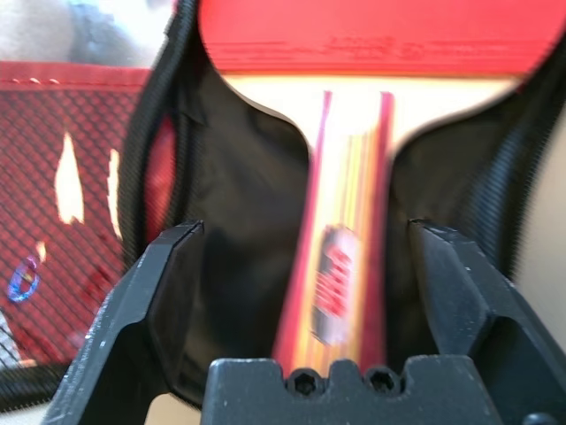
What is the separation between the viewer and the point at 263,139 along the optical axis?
0.136 meters

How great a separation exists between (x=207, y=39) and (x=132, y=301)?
116 millimetres

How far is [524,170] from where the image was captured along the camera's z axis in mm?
114

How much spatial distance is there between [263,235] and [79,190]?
7.5cm

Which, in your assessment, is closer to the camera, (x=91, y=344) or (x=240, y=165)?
(x=91, y=344)

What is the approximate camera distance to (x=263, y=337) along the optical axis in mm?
116

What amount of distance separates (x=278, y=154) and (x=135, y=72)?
0.071 m

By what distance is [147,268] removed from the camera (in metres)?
0.090

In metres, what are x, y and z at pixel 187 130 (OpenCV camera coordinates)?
(-0.037, -0.034, 0.144)

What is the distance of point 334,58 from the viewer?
0.129m

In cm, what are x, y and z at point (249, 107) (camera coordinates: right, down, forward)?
(-1.1, -4.3, 14.1)

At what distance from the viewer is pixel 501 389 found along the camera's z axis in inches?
2.90

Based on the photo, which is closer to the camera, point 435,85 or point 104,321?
point 104,321

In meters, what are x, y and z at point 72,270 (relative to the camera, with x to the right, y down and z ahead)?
(-0.077, 0.022, 0.130)

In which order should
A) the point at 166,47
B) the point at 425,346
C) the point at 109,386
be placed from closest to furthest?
the point at 109,386, the point at 425,346, the point at 166,47

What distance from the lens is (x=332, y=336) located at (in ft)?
0.309

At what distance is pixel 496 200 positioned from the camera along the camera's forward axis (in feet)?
0.361

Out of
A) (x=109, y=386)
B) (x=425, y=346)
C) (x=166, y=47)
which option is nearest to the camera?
(x=109, y=386)

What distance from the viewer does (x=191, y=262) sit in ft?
0.356

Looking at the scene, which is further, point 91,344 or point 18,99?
point 18,99

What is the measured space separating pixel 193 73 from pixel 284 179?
0.218 feet

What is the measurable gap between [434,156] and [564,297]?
0.190ft
